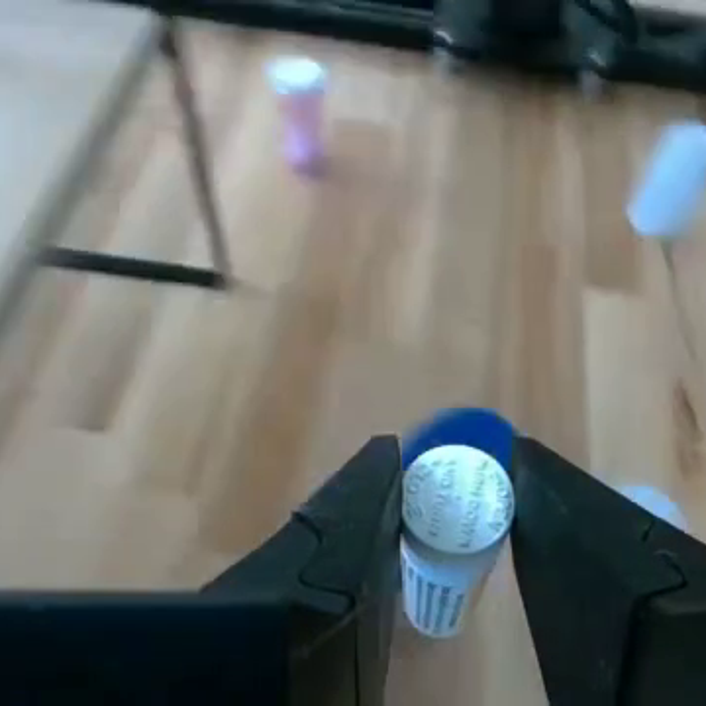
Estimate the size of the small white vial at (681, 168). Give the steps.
Real span ≈ 6.8 cm
Edge pixels: (648, 236), (703, 125)
Span in the image = √((703 − 648)² + (236 − 125)²) = 124 px
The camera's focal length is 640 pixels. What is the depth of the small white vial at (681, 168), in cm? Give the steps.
Depth = focal length × real span / span in the image = 640 × 6.8 / 124 = 35.1 cm
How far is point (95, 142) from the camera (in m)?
0.185
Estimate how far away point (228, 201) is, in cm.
37.7
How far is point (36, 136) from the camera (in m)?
0.183
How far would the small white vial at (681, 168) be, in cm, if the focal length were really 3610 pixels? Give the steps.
Depth = focal length × real span / span in the image = 3610 × 6.8 / 124 = 198.0 cm
